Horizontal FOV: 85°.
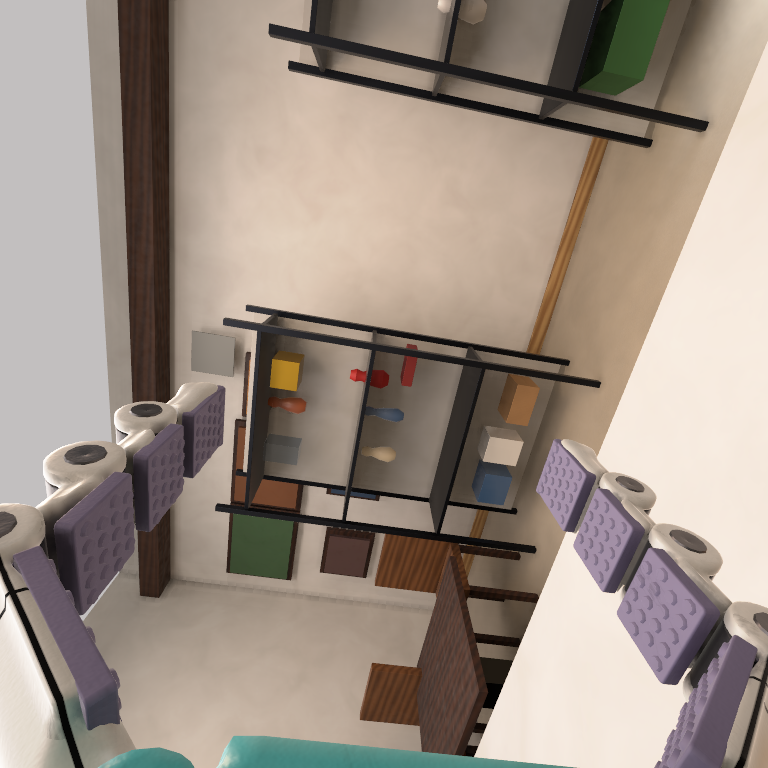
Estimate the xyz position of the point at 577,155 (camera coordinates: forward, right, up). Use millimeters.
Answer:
(2714, 1270, 1499)

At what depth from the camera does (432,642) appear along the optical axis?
247.8 cm

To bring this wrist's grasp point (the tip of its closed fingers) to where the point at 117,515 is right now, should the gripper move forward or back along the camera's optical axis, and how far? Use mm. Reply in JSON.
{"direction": "back", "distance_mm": 63}

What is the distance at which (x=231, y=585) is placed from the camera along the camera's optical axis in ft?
12.997

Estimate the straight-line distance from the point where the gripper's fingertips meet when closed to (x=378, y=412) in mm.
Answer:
2428

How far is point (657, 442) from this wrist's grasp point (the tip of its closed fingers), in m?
0.910

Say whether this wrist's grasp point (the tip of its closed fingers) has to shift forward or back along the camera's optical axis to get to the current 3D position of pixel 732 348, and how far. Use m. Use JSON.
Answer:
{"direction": "forward", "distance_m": 0.570}

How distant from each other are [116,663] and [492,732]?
3.142 m

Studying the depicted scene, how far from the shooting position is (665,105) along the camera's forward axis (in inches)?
85.06

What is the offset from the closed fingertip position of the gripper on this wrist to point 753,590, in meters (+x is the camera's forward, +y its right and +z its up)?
(0.471, 0.552, -0.289)

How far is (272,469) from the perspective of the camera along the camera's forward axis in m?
2.961

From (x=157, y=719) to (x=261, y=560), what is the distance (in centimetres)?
123.0

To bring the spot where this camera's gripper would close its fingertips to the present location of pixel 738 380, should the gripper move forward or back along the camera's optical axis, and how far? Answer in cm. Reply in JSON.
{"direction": "forward", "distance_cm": 54.9}

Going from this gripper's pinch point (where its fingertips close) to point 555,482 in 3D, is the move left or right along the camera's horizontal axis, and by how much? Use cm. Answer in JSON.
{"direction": "right", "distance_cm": 5.7}

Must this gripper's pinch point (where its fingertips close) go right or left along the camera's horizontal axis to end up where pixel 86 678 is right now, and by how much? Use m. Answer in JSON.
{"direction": "left", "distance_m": 0.039}

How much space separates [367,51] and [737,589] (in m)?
2.119

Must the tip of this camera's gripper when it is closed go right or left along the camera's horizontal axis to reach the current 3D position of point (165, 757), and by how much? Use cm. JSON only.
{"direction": "left", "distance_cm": 2.6}

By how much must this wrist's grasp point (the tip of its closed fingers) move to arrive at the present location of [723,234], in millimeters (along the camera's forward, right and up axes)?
(627, 635, 300)

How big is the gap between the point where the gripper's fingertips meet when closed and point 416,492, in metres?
3.013

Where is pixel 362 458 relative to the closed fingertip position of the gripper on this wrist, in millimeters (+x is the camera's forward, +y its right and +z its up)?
(2792, -155, -509)
